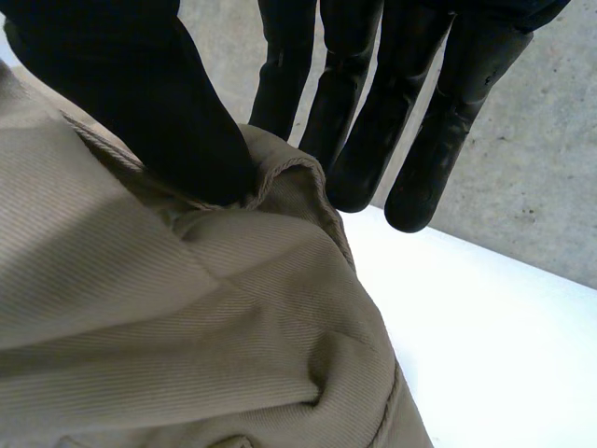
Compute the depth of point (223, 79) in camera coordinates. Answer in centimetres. 77.4
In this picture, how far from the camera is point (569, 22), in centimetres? 47.6
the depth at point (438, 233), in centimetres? 58.7
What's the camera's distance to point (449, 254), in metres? 0.521
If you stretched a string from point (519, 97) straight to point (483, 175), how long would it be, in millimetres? 119
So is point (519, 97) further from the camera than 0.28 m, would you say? yep
